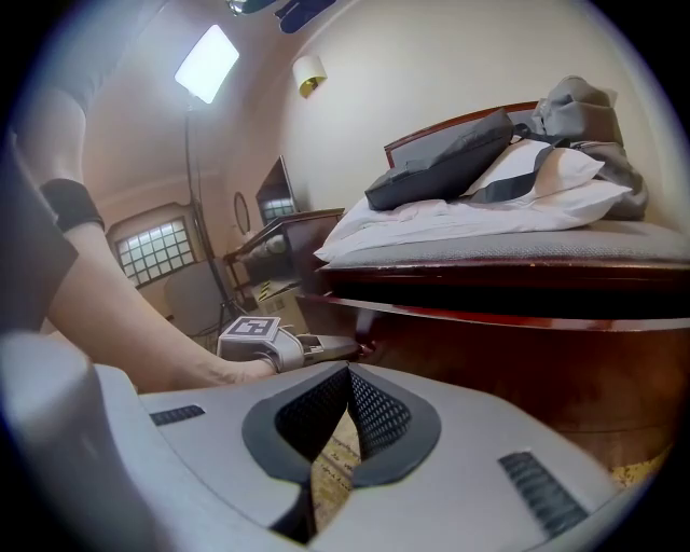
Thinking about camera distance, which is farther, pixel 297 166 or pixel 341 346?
pixel 297 166

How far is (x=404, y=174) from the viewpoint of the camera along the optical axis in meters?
0.353

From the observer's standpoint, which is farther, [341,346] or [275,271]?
[275,271]

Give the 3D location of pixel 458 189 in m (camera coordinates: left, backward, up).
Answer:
(-0.293, -0.343, 0.237)

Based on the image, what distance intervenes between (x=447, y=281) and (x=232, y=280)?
8.455 ft

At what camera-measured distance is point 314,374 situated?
3.57 inches

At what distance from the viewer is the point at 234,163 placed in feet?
6.525

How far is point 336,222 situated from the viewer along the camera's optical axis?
3.233ft

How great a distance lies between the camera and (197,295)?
129.4cm

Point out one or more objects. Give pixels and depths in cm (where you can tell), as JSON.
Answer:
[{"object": "dark cushion", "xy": [442, 162], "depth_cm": 29.1}, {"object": "small lamp", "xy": [308, 72]}, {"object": "bright light panel", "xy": [208, 63]}]

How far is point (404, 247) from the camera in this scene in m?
0.302

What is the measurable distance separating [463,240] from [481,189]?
151 mm

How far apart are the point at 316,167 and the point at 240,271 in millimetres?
1816

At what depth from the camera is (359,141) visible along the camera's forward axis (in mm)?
734

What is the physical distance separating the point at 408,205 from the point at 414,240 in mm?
172

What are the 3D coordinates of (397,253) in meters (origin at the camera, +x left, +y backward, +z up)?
(-0.093, -0.290, 0.048)

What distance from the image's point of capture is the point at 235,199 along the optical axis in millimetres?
2329

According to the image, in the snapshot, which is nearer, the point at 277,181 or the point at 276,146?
the point at 277,181
